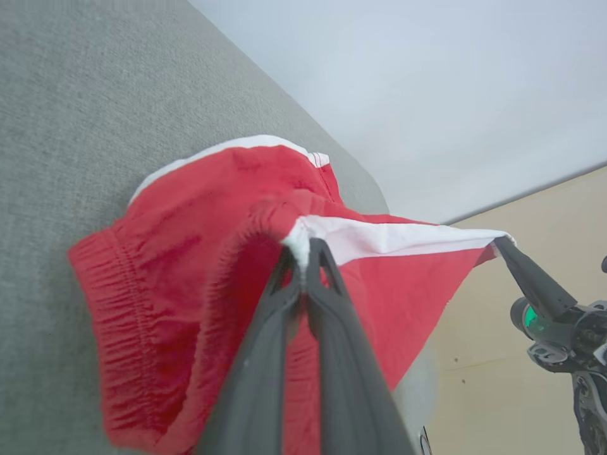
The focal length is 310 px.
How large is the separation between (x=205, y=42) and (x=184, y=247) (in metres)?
0.25

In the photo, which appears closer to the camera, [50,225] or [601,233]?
[50,225]

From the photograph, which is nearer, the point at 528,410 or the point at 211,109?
the point at 211,109

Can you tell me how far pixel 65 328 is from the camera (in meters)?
0.11

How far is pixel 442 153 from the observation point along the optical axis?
910 mm

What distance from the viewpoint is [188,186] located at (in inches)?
7.05

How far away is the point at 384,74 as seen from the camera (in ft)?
2.08

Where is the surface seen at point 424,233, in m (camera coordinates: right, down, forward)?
(0.102, 0.005, 0.256)

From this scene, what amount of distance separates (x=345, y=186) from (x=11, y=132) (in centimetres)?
44.0

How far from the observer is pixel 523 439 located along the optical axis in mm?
992

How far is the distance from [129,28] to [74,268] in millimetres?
181

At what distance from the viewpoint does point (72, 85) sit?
0.15 meters

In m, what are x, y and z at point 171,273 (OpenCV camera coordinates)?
(-0.065, 0.023, 0.147)

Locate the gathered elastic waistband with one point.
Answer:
(114, 304)

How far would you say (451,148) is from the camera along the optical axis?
0.90 meters

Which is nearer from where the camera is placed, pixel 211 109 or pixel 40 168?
pixel 40 168

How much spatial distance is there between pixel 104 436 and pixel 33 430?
0.03 m

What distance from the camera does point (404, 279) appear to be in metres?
0.24
